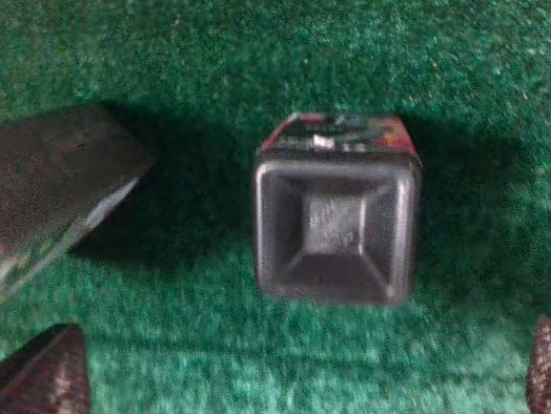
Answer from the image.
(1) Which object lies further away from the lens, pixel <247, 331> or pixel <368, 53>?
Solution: pixel <247, 331>
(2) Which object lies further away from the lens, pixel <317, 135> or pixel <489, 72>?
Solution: pixel <489, 72>
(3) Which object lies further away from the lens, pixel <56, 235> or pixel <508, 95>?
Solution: pixel <508, 95>
